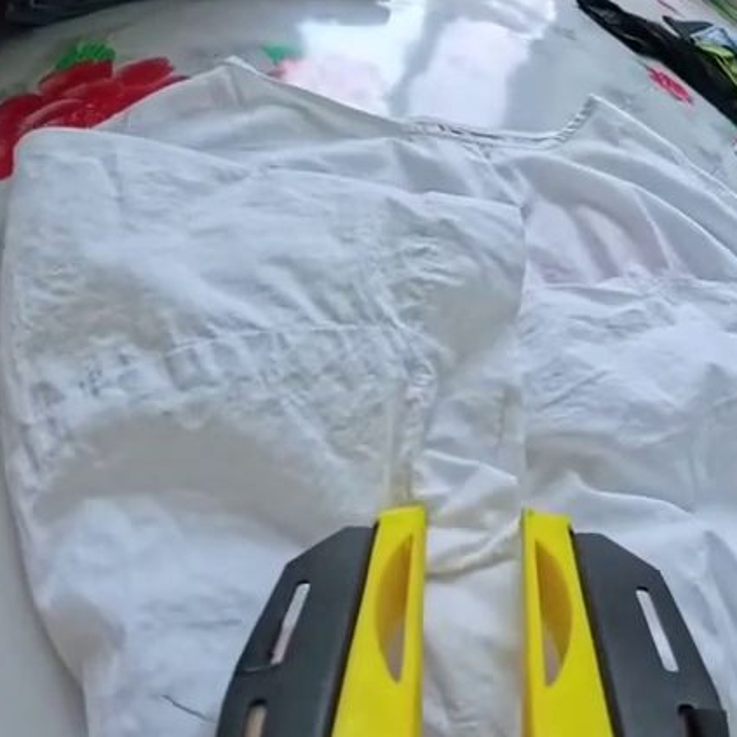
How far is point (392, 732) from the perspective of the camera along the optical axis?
0.059m

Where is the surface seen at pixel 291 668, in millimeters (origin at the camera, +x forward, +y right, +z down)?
(72, -15, 48)

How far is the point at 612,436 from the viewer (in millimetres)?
204

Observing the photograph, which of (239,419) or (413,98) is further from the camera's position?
(413,98)

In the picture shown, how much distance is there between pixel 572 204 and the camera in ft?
1.122

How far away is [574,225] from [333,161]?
168 mm

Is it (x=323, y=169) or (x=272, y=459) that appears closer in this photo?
(x=272, y=459)

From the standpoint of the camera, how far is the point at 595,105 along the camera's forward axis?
1.430 feet

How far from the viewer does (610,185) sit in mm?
353

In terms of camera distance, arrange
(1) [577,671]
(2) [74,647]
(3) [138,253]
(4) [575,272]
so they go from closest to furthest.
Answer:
1. (1) [577,671]
2. (2) [74,647]
3. (3) [138,253]
4. (4) [575,272]

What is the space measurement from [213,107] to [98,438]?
26.1cm

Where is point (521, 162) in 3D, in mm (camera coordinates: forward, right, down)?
(354, 106, -161)

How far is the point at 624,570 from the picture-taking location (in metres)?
0.083

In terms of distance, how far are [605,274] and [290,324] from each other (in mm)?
228

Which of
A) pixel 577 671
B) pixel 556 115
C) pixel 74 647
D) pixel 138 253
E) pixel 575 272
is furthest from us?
pixel 556 115

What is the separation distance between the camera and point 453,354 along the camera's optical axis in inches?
7.97

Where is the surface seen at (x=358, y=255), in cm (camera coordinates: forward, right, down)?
(21.0, -0.5, -4.8)

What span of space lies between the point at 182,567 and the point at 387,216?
0.167 meters

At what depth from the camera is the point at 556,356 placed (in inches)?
9.00

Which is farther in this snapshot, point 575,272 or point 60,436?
point 575,272

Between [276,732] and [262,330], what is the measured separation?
13.9 centimetres

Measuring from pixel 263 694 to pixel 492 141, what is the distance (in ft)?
1.270

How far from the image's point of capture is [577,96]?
0.454 meters
